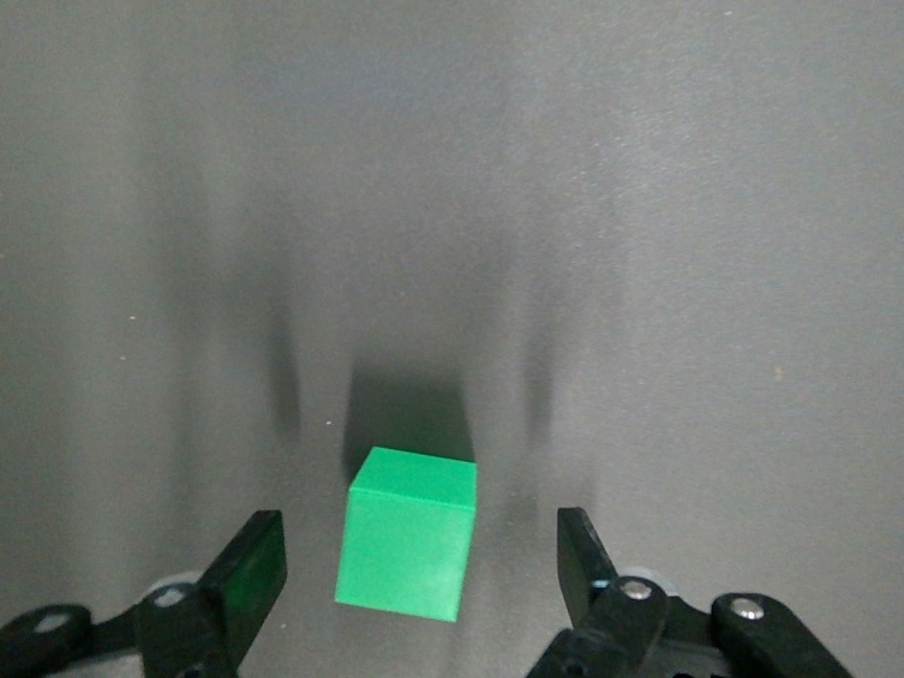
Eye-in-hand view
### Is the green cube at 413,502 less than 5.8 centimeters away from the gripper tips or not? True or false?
True

